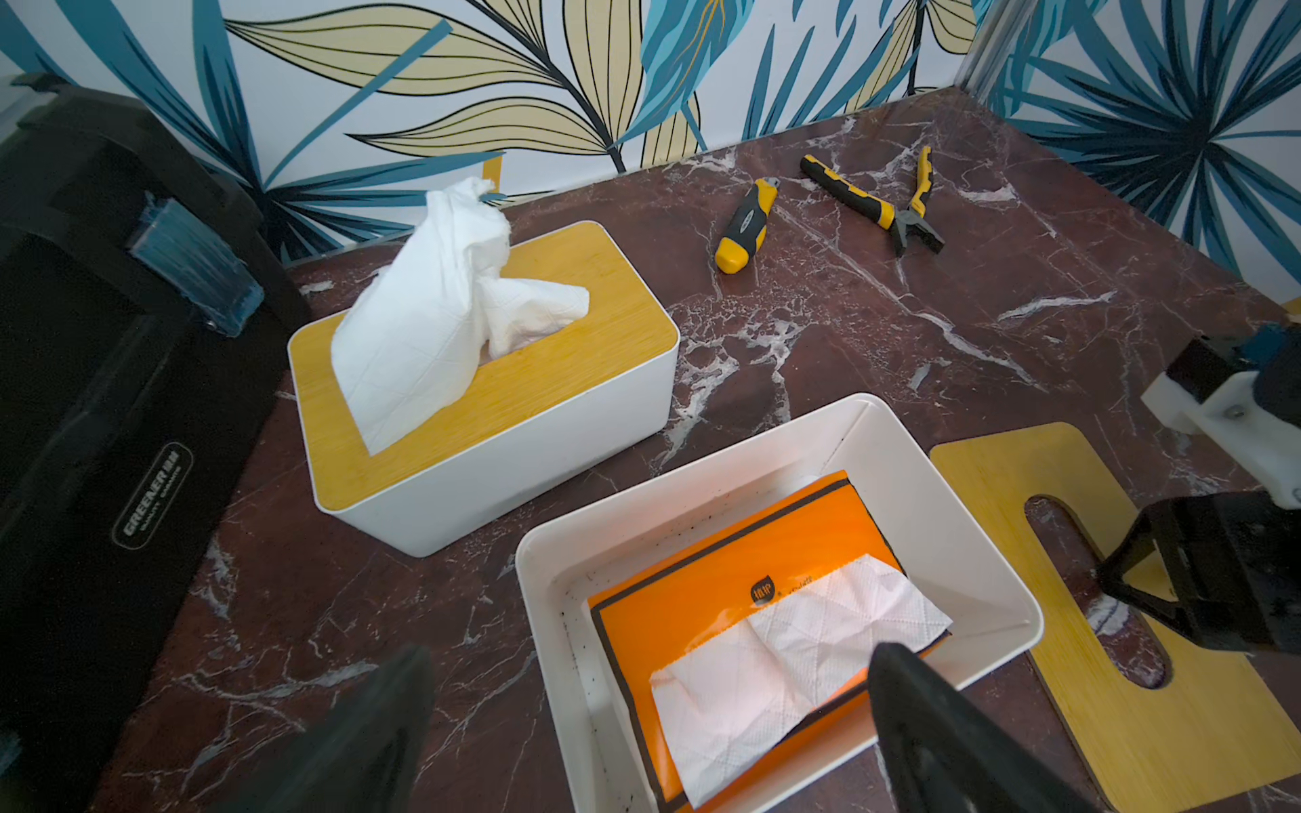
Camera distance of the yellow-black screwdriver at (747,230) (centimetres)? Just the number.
43.9
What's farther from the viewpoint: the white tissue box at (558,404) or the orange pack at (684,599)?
white tissue box
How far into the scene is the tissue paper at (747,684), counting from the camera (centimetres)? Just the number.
19.7
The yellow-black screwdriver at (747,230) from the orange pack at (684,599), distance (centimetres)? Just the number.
34.0
